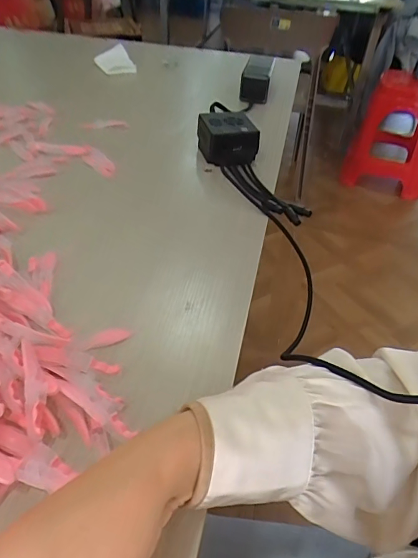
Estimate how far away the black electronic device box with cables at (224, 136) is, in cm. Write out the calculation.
Edges: (197, 136), (260, 136)
Real span ≈ 9.4 cm
Span in the image = 260 - 197 = 63 px
Focal length ≈ 420 px
Depth = focal length × real span / span in the image = 420 × 9.4 / 63 = 62.7 cm
